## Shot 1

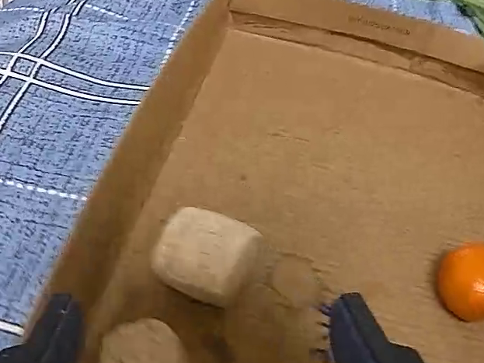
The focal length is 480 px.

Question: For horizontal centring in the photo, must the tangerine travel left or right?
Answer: left

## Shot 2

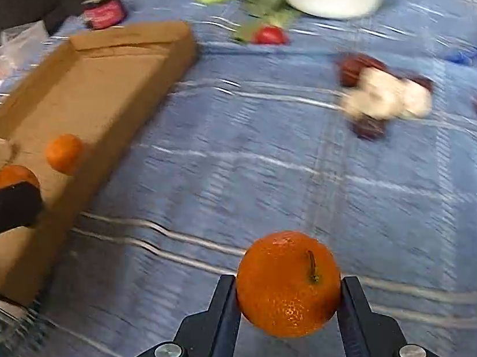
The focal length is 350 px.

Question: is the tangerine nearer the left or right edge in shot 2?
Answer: left

